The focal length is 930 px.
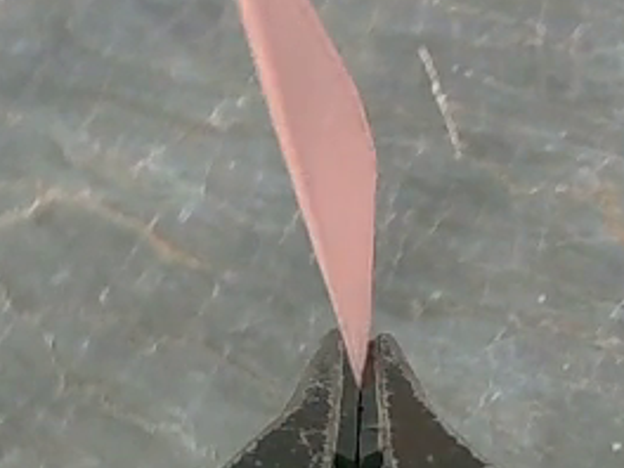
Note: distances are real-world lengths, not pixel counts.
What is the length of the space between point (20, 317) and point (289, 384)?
110mm

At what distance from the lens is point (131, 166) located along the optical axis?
15.89 inches

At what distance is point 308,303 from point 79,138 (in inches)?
5.38

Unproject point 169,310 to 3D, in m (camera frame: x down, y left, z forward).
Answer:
(0.029, 0.054, 0.358)

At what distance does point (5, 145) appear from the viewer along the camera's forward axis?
0.418 m

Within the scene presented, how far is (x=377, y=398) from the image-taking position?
0.378 ft

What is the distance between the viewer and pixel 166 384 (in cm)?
34.0

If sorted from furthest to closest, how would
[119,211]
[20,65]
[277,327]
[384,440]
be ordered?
[20,65]
[119,211]
[277,327]
[384,440]

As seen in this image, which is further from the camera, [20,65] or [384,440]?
[20,65]

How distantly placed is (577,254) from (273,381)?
12.8 cm

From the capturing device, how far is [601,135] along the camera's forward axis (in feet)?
1.281

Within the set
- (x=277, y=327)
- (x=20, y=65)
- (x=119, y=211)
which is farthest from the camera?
(x=20, y=65)

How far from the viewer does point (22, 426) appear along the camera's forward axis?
33.6cm

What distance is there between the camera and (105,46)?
0.450m

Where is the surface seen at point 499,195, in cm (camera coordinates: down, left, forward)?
(-1.6, -7.7, 37.7)

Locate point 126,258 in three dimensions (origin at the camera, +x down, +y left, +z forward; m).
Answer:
(0.010, 0.073, 0.375)

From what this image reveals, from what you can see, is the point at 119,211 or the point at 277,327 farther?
the point at 119,211

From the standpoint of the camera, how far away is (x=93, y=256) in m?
0.377

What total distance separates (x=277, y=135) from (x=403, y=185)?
61 millimetres

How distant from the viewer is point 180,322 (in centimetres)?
35.5

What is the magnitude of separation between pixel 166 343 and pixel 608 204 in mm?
183

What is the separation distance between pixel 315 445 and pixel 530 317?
257mm

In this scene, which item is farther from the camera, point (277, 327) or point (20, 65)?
point (20, 65)
